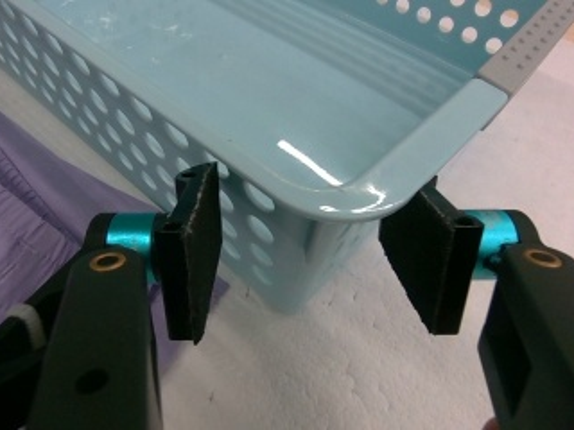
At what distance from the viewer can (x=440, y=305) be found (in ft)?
0.273

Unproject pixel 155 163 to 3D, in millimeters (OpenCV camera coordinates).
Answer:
(-47, -18, 137)

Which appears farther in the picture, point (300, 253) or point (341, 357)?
point (341, 357)

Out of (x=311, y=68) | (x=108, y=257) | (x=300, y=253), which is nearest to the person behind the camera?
(x=108, y=257)

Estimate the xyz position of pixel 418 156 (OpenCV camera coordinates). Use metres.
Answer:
(0.028, -0.013, 0.085)

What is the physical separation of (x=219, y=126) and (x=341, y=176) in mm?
68

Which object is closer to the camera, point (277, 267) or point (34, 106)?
point (277, 267)

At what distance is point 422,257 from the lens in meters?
0.088

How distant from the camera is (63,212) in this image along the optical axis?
0.517ft

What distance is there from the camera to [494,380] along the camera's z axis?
0.074 m

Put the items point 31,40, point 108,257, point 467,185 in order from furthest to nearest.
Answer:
point 467,185 > point 31,40 > point 108,257

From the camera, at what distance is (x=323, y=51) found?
245mm

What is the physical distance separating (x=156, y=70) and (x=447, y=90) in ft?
0.556

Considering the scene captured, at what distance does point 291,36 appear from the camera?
251 millimetres

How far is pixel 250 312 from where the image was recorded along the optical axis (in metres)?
0.146

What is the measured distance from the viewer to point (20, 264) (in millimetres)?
122

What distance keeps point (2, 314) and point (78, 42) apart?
9.0cm

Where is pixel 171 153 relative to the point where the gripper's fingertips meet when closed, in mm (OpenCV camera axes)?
(-39, -25, 5)

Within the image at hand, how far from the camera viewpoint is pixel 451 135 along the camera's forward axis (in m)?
0.091

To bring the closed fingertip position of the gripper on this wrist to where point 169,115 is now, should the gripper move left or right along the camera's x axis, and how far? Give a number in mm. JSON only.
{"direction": "left", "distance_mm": 35}

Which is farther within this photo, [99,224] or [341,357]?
[341,357]

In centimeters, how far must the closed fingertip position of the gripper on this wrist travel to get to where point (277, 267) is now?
1.1

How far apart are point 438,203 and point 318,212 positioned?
0.097ft

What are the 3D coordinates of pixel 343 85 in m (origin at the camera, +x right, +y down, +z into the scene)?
(0.032, -0.075, 0.227)

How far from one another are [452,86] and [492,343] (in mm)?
194

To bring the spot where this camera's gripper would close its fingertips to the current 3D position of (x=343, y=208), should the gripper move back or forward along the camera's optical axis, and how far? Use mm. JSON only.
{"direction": "back", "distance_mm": 42}
